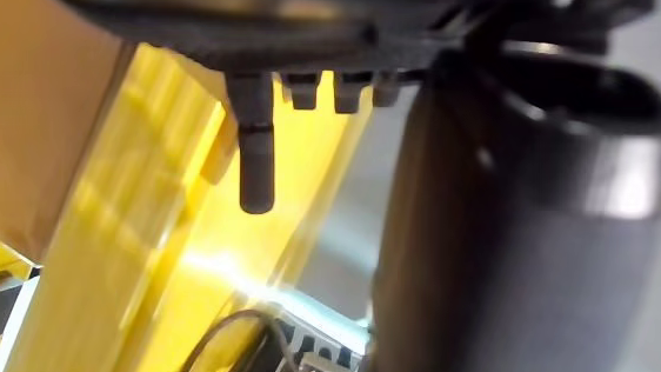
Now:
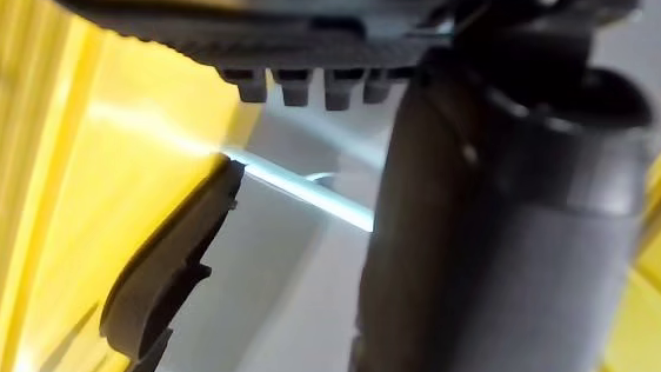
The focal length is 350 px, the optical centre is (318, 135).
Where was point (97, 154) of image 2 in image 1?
[190, 322]
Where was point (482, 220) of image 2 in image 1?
on the gripper
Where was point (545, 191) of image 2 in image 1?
on the gripper
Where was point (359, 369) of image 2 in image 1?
on the gripper
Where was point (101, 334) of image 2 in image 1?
out of view
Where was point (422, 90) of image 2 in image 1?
on the gripper
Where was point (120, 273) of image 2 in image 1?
out of view
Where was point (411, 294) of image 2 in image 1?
on the gripper
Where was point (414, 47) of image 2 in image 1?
on the gripper
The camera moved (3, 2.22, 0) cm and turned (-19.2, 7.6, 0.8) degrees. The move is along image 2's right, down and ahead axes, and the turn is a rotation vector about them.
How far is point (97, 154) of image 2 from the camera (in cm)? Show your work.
In image 1: (190, 322)
Lens distortion: small
Without the rotation = (190, 322) rotated by (19.2, -7.6, -0.8) degrees = (154, 198)
Disparity in x = 154 - 97 = 57 px
Pixels from centre = 154 - 318 = -164 px
Depth = (focal length * move right - pixels from centre * move ahead) / disparity = (350 * 3 - (-164) * 0) / 57 = (1050 - 0) / 57 = 1050 / 57 = 18.4 cm
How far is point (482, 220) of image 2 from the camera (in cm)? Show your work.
In image 1: it moves with the camera, so can't triangulate
Depth: about 4.9 cm
